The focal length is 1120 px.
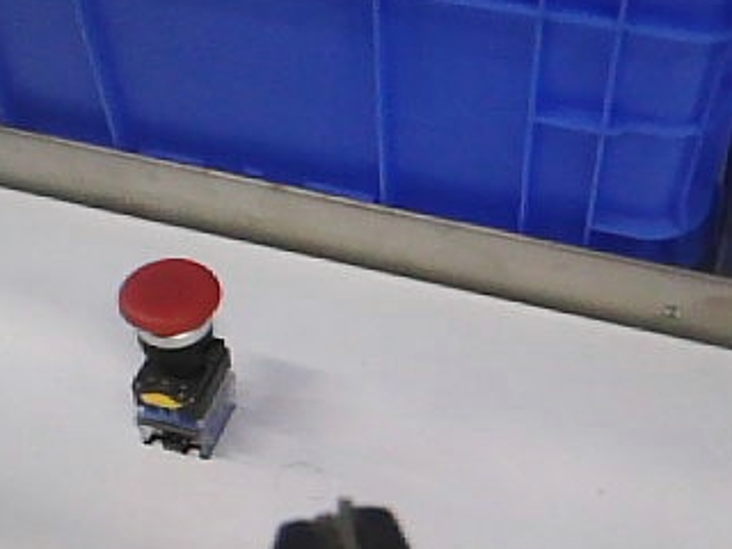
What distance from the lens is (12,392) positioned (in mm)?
478

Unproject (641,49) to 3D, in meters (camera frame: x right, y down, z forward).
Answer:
(0.101, -0.082, 0.420)

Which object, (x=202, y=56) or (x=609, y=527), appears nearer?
(x=609, y=527)

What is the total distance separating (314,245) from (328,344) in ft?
0.208

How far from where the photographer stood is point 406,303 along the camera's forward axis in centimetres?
52.1

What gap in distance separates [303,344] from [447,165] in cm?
10.1

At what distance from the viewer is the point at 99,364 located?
1.611ft

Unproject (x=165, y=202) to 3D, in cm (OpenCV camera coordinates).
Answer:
(-10.0, -3.6, 55.8)

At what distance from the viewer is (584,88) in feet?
1.451

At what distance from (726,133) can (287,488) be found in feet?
0.750

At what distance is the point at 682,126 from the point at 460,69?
0.089m

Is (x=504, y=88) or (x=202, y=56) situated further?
(x=202, y=56)

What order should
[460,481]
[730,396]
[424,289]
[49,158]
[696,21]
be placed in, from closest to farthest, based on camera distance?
[696,21] < [460,481] < [730,396] < [424,289] < [49,158]

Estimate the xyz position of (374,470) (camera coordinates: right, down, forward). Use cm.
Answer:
(0.3, 7.8, 44.9)

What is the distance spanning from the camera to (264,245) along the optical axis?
1.808 ft

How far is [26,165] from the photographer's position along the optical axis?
22.53 inches

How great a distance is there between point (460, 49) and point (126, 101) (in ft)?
0.570

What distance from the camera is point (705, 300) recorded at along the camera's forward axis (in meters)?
0.492

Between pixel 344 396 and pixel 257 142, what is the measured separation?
130 millimetres

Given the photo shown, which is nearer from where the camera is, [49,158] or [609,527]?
[609,527]

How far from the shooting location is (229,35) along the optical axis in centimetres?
47.8

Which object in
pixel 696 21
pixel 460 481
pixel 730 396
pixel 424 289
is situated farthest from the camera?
pixel 424 289

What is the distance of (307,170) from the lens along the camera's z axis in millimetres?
529
